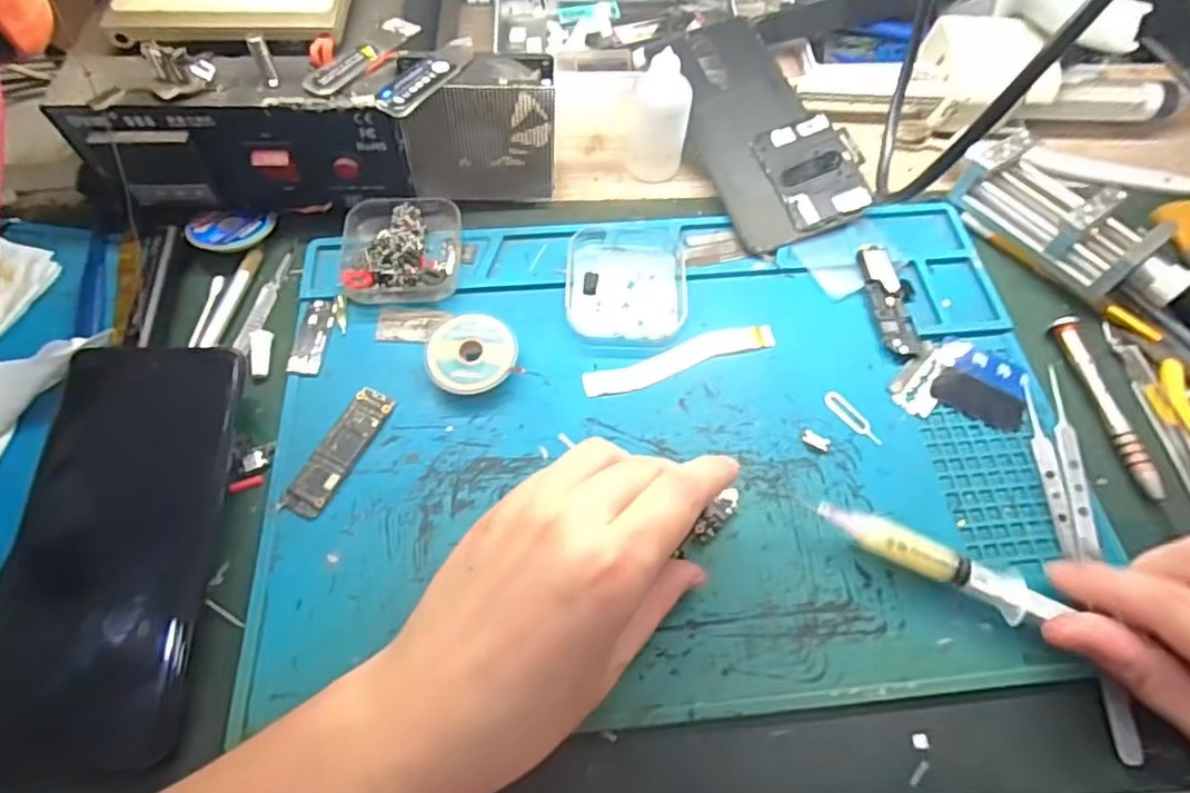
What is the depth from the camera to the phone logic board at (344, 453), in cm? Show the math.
Edge pixels: (381, 393), (294, 513)
Actual size parallel to the image plane ≈ 7.0 cm
Size in pixels = sqrt((381 - 294)^2 + (513 - 393)^2) = 148 px
Focal length ≈ 680 px
Depth = focal length * actual size / size in pixels = 680 * 7.0 / 148 = 32.2 cm
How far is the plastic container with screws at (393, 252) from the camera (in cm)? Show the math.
Edge pixels: (341, 252), (461, 252)
Actual size parallel to the image plane ≈ 6.6 cm
Size in pixels = 461 - 341 = 120 px
Depth = focal length * actual size / size in pixels = 680 * 6.6 / 120 = 37.4 cm
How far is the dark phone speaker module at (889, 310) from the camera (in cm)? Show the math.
Edge pixels: (877, 245), (905, 361)
Actual size parallel to the image plane ≈ 6.5 cm
Size in pixels = sqrt((905 - 877)^2 + (361 - 245)^2) = 119 px
Depth = focal length * actual size / size in pixels = 680 * 6.5 / 119 = 37.1 cm
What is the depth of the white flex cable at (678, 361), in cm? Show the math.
Edge pixels: (583, 390), (771, 329)
Actual size parallel to the image plane ≈ 10.1 cm
Size in pixels = sqrt((771 - 583)^2 + (390 - 329)^2) = 198 px
Depth = focal length * actual size / size in pixels = 680 * 10.1 / 198 = 34.7 cm
